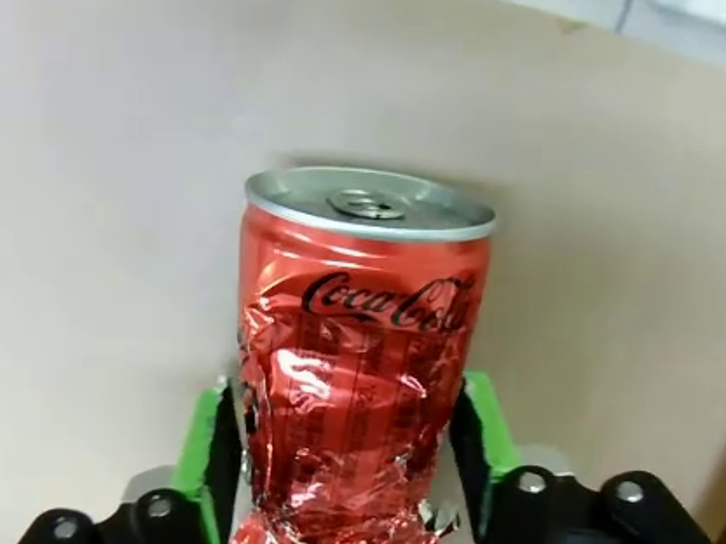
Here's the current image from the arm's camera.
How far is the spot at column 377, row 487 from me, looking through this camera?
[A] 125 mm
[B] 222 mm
A
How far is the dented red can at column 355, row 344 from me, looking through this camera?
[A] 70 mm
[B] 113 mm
B
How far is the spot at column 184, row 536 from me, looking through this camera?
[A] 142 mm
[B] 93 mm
B
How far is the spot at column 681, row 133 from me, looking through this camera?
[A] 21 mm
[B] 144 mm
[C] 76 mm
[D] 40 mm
B
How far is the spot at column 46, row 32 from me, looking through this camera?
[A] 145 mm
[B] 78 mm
A
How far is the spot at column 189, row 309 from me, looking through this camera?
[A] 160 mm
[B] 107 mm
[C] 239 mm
A
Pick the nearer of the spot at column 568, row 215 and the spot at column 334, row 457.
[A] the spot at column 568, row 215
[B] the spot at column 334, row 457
B
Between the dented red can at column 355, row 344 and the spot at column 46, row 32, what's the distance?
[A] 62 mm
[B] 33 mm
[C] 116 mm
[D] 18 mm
C
